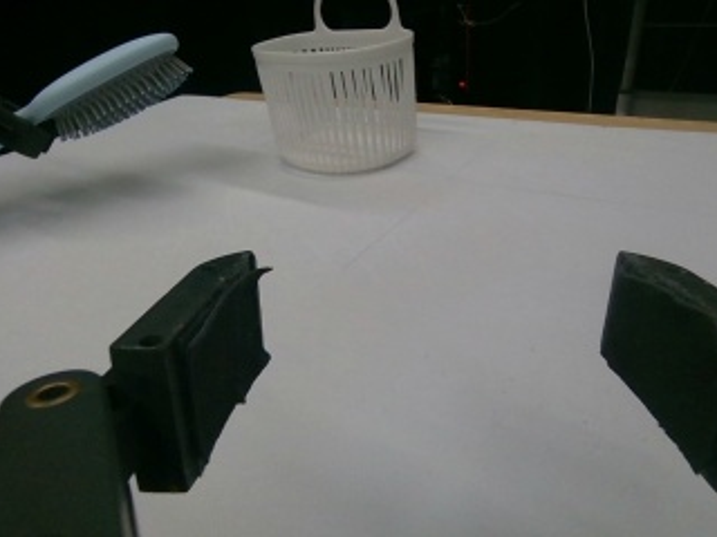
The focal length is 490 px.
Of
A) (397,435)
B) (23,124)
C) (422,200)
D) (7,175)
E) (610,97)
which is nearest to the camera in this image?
(397,435)

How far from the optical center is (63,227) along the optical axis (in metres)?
0.38

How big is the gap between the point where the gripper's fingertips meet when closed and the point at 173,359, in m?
0.06

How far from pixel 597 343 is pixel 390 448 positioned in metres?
0.10

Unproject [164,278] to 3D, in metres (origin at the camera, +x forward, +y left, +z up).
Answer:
(0.297, 0.114, -0.006)

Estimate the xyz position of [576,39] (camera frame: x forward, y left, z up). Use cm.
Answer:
(151.2, -70.5, 74.0)

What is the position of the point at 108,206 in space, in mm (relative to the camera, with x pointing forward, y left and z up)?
(406, 200, 50)

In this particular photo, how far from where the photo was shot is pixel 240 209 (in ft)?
1.21

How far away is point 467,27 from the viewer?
1770 millimetres

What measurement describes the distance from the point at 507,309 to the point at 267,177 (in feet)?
0.83

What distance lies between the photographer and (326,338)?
0.23 metres

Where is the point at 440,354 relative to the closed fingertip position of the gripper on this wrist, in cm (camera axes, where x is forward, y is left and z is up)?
(9.9, -1.9, -2.9)

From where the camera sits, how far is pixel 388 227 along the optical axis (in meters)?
0.31

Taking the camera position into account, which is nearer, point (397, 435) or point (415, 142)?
point (397, 435)

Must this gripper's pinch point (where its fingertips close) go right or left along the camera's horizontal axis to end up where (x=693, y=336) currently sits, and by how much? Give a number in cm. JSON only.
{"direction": "right", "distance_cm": 3.7}

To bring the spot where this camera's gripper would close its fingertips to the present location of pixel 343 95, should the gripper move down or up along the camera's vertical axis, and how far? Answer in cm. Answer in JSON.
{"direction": "up", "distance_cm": 13.4}

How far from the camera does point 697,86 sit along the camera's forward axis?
1391mm

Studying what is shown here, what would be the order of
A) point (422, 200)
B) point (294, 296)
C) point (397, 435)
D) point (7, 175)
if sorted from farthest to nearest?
point (7, 175) > point (422, 200) > point (294, 296) > point (397, 435)

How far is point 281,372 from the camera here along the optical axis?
21.6 cm

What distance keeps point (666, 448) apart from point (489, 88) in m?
1.88

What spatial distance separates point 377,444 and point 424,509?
0.03 meters

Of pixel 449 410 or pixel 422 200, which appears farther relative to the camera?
pixel 422 200

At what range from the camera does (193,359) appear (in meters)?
0.07

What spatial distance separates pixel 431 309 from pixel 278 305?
0.263ft

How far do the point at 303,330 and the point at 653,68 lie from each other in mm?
1653

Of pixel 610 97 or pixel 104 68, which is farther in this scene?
pixel 610 97

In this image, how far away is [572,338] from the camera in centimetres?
20.7
